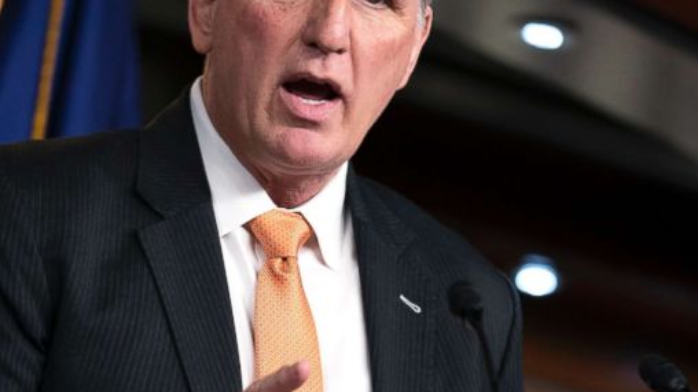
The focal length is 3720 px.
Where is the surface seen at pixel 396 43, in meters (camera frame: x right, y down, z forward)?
(0.05, -0.17, 4.17)

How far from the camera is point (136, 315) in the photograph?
3.76m

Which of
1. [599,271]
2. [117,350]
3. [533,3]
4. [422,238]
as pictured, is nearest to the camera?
[117,350]

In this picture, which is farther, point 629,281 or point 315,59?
point 629,281

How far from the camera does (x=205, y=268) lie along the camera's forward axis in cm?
388

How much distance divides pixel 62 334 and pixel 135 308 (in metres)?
0.09

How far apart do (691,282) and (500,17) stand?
557 centimetres

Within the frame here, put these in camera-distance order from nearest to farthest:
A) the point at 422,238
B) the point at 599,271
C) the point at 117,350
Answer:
the point at 117,350 → the point at 422,238 → the point at 599,271

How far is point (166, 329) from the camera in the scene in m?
3.76

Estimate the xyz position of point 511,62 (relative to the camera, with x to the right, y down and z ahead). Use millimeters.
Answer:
(463, -379, 10586)

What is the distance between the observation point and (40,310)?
3.72 meters

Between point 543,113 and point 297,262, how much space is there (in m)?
10.2

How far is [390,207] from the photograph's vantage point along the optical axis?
4486mm

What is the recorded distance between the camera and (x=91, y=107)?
721 centimetres

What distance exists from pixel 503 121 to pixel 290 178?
1025 cm

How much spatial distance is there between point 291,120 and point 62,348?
464 mm

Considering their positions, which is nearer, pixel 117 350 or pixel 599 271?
pixel 117 350

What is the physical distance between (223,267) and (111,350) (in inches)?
9.3

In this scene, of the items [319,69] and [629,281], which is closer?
[319,69]

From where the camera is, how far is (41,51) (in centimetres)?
717

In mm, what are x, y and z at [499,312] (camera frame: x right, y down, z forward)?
(179, 139, 4421)

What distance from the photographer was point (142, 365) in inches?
146

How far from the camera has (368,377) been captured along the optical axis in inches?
159
